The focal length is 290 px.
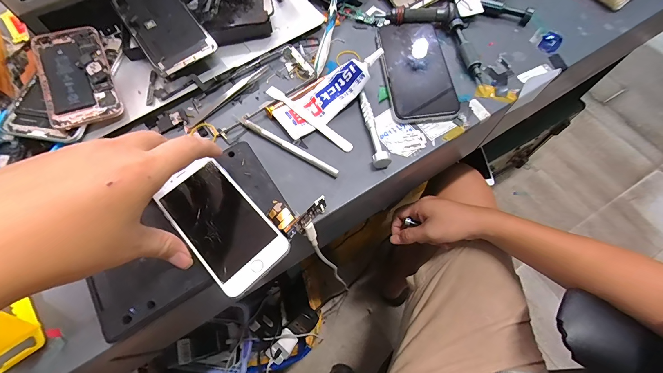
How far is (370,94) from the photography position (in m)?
0.352

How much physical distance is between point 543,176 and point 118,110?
49.36 inches

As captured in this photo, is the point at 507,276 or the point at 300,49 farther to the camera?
the point at 507,276

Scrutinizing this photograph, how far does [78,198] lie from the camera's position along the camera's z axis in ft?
0.524

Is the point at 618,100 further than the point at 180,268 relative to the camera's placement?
Yes

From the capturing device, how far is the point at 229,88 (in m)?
0.356

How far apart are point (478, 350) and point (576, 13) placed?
1.578 ft

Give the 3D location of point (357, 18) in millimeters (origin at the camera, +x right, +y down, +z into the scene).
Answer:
(35, -227, 399)

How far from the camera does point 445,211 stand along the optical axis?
1.484 ft

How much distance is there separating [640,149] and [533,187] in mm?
453

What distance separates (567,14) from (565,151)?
90.2 centimetres

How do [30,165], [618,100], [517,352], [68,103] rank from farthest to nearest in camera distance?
[618,100], [517,352], [68,103], [30,165]

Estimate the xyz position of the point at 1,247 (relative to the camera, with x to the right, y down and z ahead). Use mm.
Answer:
(-149, 28, 134)

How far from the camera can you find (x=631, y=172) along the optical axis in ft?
3.475

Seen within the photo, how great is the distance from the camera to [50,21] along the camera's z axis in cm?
40.1

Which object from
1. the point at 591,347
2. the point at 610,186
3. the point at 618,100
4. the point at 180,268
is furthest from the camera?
the point at 618,100

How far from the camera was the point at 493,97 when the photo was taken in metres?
0.343

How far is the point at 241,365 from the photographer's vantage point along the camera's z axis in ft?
2.124

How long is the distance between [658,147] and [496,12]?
4.103 feet

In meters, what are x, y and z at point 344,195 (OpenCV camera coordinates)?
(0.014, 0.009, 0.301)

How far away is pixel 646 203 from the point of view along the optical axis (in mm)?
1021

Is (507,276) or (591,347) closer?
(591,347)

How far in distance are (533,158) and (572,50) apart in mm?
860
